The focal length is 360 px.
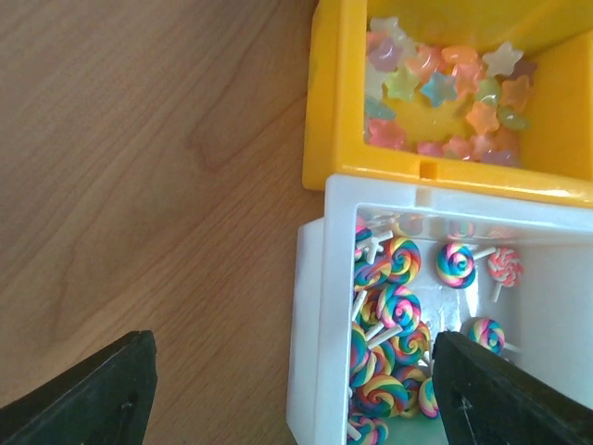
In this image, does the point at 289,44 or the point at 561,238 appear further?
the point at 289,44

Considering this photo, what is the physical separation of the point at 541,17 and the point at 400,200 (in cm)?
16.0

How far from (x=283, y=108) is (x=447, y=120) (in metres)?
0.101

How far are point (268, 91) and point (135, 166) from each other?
0.081m

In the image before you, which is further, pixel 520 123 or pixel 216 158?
pixel 520 123

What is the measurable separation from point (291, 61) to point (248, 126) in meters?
0.046

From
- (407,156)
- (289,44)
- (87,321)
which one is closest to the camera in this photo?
(407,156)

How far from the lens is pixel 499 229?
15.2 cm

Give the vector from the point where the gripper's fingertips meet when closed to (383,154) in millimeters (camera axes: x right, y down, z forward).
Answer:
(30, -58, 28)

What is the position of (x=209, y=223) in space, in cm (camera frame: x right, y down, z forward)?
(-4.2, 0.0, 18.5)

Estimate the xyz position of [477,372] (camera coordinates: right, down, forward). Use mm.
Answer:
(37, 30, 72)

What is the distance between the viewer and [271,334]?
18.8 centimetres

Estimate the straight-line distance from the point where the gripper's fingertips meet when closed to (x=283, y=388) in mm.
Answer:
105

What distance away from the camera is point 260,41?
0.201m

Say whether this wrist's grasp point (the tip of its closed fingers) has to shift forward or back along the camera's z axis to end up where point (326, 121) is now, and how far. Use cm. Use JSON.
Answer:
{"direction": "forward", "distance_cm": 4.0}

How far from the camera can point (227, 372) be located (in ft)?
0.593

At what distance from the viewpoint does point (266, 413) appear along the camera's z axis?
18.3 cm

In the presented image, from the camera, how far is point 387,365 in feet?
0.602

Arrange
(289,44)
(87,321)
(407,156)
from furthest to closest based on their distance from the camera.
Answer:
(289,44)
(87,321)
(407,156)

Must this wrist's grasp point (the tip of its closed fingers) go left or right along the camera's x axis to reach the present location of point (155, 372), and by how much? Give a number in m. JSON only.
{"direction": "left", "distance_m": 0.037}

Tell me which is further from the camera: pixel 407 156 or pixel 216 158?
pixel 216 158

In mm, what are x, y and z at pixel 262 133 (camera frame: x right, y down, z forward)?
(-16, -49, 196)

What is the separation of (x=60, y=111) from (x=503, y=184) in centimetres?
19.8

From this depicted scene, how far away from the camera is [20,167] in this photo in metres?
0.167

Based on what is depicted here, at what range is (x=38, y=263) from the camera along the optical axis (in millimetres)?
165

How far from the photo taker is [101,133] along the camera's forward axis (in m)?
0.176

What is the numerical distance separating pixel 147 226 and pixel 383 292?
12.3 centimetres
